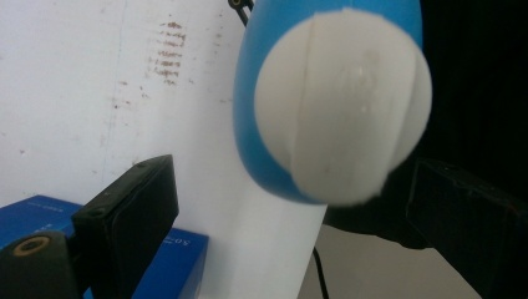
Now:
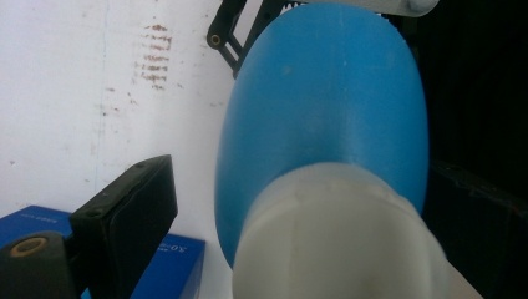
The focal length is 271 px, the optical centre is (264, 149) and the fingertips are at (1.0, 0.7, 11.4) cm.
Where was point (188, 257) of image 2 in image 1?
[192, 250]
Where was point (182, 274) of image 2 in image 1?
[185, 266]
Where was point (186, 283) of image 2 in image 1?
[187, 278]
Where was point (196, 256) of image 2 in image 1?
[199, 250]
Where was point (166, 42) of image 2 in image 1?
[180, 39]
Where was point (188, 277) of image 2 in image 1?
[190, 272]
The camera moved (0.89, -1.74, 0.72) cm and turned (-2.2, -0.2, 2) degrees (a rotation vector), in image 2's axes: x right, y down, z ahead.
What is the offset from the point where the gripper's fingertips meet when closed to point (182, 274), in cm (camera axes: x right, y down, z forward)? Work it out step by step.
In image 1: (185, 266)
Lens distortion: small
Without the rotation = (185, 266) rotated by (2.2, 0.2, -2) degrees = (191, 256)
Shift in y = 256 - 274 = -18 px
Pixels from centre = 256 - 149 = 107 px
Depth = (focal length * move down - pixels from centre * move ahead) / shift = (271 * (-1.74) - 107 * 0.72) / (-18) = (-471.54 - 77.04) / (-18) = -548.58 / (-18) = 30.5 cm
Right of the camera = (x - centre x) * depth / focal length = (182 - 264) * 30.5 / 271 = -9.2 cm
Down from the camera = (y - centre y) * depth / focal length = (274 - 149) * 30.5 / 271 = 14.1 cm
From the fingertips = (right, down, depth) - fingertips = (-9.2, 14.1, 30.5) - (1.0, 0.7, 11.4) = (-10.2, 13.4, 19.1) cm
Between the fingers? no
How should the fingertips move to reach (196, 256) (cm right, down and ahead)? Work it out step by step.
In image 1: (199, 250)
Lens distortion: small
Without the rotation = (199, 250) rotated by (2.2, 0.2, -2) degrees = (204, 240)
Shift in y = 240 - 256 = -16 px
Pixels from centre = 240 - 149 = 91 px
Depth = (focal length * move down - pixels from centre * move ahead) / shift = (271 * (-1.74) - 91 * 0.72) / (-16) = (-471.54 - 65.52) / (-16) = -537.06 / (-16) = 33.6 cm
Right of the camera = (x - centre x) * depth / focal length = (196 - 264) * 33.6 / 271 = -8.4 cm
Down from the camera = (y - centre y) * depth / focal length = (256 - 149) * 33.6 / 271 = 13.3 cm
From the fingertips = (right, down, depth) - fingertips = (-8.4, 13.3, 33.6) - (1.0, 0.7, 11.4) = (-9.4, 12.6, 22.2) cm
Between the fingers? no
